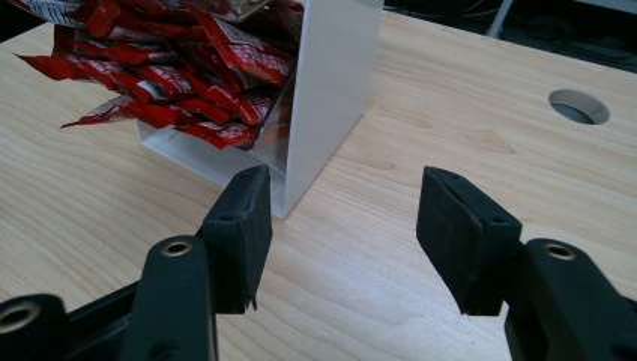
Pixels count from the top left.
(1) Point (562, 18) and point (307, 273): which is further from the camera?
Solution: Probably point (562, 18).
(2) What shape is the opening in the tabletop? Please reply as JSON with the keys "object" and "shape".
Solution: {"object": "opening in the tabletop", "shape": "round"}
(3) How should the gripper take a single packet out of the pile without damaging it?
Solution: Pinch one loose packet gently by its protruding edge and pull it out slowly so the wrapper doesn't tear.
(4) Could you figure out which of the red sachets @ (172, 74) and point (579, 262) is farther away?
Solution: My answer is the red sachets @ (172, 74).
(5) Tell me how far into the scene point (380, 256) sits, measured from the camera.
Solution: 20.3 cm or so.
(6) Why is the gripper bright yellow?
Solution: It isn't; the gripper is black.
